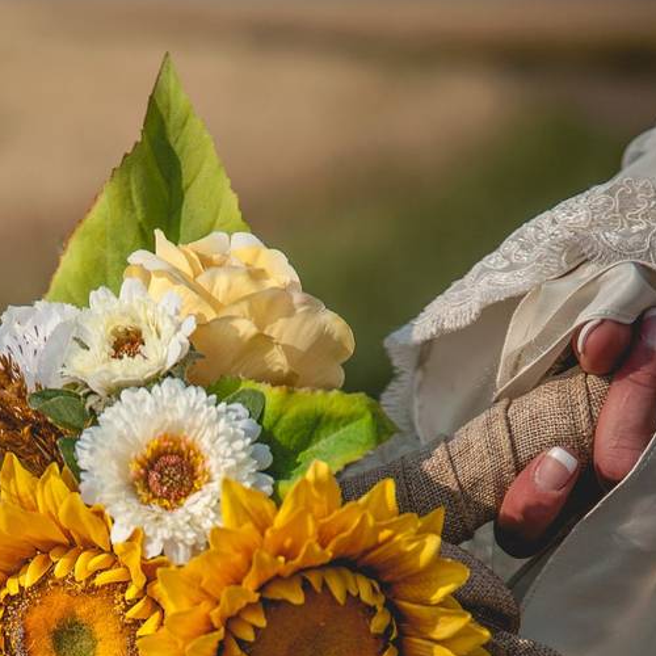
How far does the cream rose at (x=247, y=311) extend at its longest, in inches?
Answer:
2.7 inches
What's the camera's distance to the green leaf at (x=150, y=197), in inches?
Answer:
19.2 inches
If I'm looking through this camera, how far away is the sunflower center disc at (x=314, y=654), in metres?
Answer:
0.406 metres
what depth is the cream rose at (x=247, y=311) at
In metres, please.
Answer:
0.439 metres
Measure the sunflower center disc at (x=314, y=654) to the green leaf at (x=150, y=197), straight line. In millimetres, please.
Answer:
158 millimetres
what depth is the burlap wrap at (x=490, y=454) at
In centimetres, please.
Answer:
45.9 centimetres
